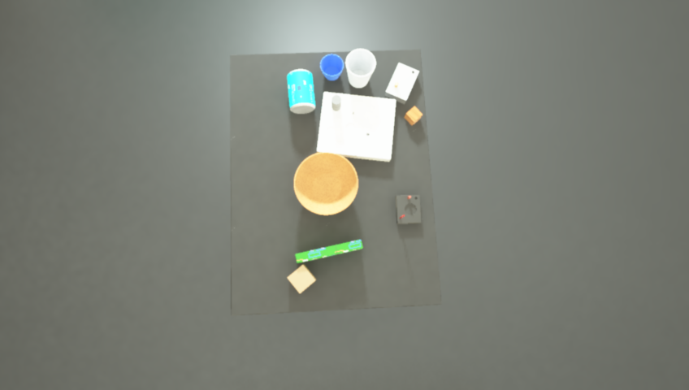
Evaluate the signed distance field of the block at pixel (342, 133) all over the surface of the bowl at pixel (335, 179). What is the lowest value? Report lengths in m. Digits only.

0.026

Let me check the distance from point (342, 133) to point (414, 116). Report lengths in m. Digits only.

0.221

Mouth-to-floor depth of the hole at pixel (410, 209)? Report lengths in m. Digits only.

0.005

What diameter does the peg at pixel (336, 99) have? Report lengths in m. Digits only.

0.029

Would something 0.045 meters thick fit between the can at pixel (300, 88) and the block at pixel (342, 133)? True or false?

False.

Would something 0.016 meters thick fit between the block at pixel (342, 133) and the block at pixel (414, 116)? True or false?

True.

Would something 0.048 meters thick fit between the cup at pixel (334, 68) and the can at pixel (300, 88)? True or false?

False.

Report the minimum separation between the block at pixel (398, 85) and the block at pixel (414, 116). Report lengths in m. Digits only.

0.030

